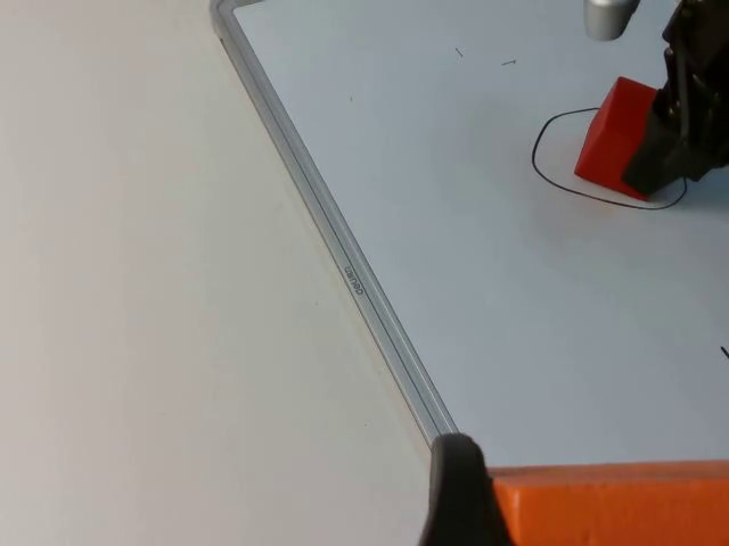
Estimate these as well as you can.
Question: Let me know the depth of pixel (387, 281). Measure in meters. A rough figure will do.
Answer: 0.44 meters

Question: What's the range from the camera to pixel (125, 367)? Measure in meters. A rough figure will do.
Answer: 0.40 meters

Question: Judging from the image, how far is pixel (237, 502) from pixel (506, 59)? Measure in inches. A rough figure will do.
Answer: 15 inches

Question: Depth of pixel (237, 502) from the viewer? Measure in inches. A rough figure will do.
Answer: 14 inches

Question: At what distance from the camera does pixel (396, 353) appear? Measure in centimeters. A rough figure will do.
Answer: 41 centimeters

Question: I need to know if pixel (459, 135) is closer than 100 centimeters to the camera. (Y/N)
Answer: Y

